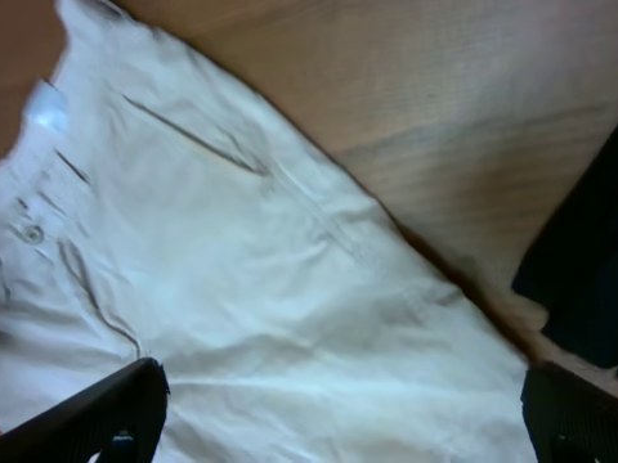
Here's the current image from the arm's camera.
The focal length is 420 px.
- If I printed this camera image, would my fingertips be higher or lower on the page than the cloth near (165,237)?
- lower
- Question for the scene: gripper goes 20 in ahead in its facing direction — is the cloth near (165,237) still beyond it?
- no
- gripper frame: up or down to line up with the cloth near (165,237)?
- down
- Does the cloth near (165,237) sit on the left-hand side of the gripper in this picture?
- yes
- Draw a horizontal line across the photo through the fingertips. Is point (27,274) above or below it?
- above
